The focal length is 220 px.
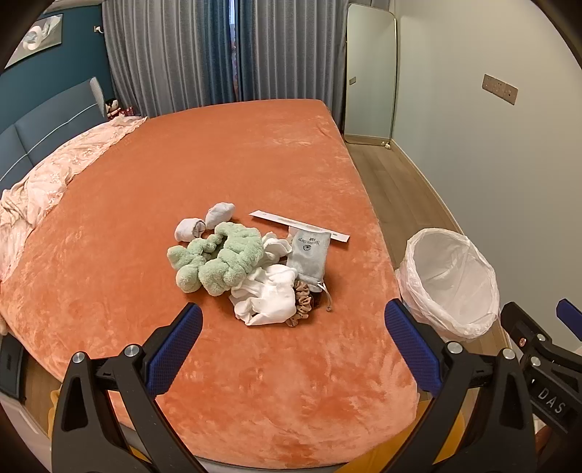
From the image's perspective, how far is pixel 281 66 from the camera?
1.549 metres

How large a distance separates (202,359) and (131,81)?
2588mm

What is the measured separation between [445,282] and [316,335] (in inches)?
15.69

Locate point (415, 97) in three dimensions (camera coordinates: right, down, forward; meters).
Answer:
(1.001, -1.133, 1.358)

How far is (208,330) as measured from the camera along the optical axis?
32.5 cm

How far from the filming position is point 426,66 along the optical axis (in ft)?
3.546

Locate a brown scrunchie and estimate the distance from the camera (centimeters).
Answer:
(304, 302), 32.5 centimeters

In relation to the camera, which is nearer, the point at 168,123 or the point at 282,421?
the point at 282,421

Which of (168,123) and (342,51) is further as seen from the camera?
(342,51)

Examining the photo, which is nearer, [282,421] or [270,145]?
[282,421]

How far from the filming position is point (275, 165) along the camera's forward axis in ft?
2.232

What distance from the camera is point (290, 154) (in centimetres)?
73.3

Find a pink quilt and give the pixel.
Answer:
(55, 182)

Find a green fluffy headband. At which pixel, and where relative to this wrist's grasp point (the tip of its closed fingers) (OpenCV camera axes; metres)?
(218, 260), offset (-0.107, 0.000, 0.184)

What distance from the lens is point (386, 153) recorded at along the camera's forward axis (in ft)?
6.052

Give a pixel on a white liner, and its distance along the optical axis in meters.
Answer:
[451,280], 0.464 meters

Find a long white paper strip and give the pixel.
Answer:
[302, 226]

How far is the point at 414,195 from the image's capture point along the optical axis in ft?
4.602

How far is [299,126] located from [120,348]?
1021mm

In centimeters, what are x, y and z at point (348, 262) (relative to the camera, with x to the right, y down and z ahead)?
(10.8, 5.0, 41.9)

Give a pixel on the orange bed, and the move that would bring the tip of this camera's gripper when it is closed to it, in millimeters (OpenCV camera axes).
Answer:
(218,164), offset (-248, -280, 574)

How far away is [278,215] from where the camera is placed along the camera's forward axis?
20.36 inches

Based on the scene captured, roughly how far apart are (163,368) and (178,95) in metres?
2.385
